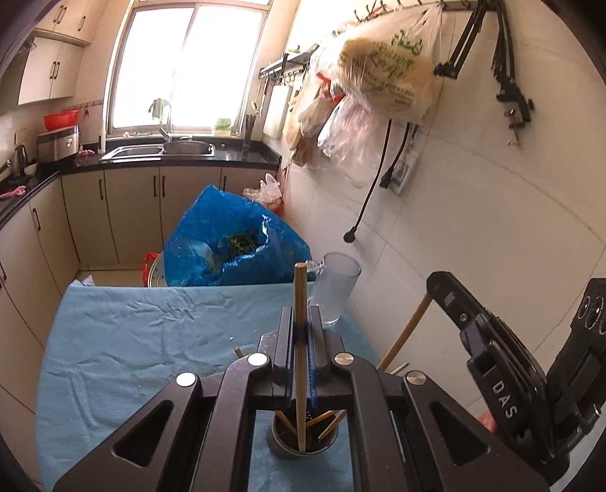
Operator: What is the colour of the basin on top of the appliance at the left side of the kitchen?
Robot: Red
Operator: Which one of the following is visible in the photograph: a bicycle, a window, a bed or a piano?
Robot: Window
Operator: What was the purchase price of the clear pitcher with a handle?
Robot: The purchase price of the pitcher cannot be determined from the photograph.
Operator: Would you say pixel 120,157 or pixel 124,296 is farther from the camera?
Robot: pixel 120,157
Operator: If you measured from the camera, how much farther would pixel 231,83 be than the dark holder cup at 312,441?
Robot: ~115.5cm
